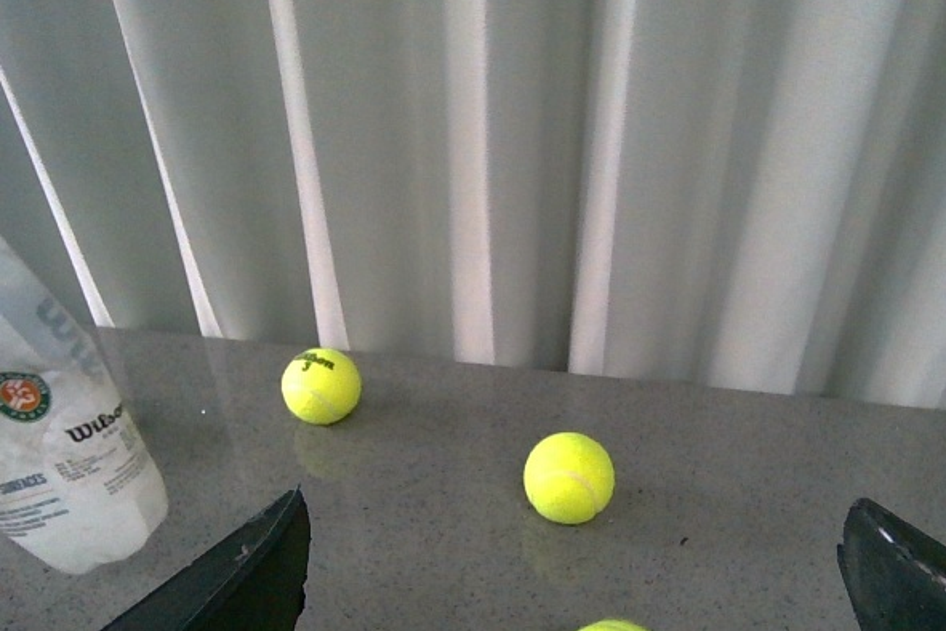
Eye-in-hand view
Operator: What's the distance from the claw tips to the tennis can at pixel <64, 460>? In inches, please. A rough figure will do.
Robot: 13 in, roughly.
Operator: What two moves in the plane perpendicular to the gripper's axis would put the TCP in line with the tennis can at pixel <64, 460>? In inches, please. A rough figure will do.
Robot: Move 9 in left and 5 in down.
